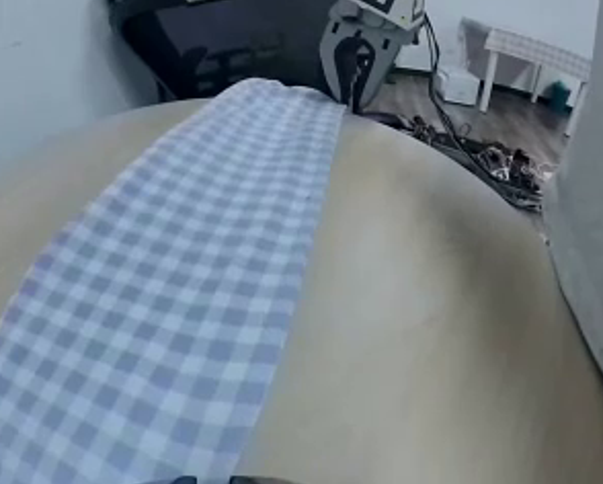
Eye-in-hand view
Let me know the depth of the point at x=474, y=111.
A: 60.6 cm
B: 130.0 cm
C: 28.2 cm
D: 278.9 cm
D
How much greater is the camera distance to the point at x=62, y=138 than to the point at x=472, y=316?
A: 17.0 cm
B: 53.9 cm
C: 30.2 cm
C
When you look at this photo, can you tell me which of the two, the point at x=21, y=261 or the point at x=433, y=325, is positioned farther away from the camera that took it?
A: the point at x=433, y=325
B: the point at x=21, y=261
B
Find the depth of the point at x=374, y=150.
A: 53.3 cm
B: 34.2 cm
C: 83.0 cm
B
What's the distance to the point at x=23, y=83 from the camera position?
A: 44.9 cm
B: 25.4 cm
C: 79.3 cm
C
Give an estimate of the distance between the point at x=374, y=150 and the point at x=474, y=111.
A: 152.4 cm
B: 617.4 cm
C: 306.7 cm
C
